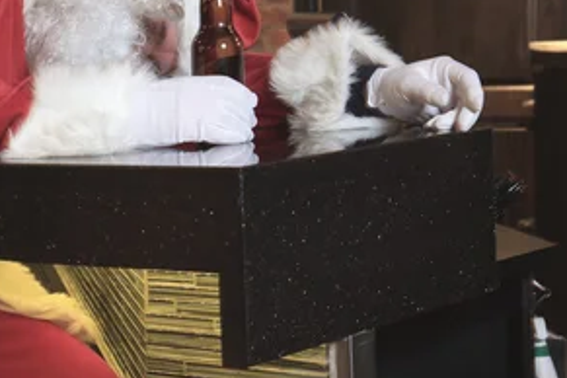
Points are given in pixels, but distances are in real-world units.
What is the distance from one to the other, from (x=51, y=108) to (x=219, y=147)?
19 centimetres

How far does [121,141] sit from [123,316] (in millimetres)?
472

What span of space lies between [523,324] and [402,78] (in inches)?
19.8

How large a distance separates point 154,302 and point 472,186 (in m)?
0.42

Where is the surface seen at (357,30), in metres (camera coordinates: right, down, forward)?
(0.10, -0.21, 2.13)

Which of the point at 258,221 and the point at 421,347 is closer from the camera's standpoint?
the point at 258,221

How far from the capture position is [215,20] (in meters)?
2.12

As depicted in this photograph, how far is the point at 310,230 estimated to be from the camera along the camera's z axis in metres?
1.56

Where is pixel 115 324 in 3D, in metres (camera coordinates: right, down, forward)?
(-0.24, 0.19, 2.22)

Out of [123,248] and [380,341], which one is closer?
[123,248]

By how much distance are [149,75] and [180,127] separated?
91 millimetres

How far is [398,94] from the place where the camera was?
79.9 inches

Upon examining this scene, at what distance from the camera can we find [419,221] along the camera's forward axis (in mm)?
1728

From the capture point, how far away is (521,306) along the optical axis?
91.5 inches

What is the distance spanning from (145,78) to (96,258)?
265 millimetres

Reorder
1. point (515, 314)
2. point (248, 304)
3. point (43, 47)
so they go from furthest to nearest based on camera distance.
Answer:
1. point (515, 314)
2. point (43, 47)
3. point (248, 304)

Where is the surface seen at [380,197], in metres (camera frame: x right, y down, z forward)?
(0.10, 0.01, 1.67)

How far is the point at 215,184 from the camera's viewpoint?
1484mm

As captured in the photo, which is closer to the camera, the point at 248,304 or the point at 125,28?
the point at 248,304

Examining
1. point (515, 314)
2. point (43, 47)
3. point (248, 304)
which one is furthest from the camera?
point (515, 314)

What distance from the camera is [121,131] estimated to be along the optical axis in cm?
174

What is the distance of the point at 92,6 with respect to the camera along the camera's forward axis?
1.93 m

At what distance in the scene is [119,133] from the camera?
1.74 metres
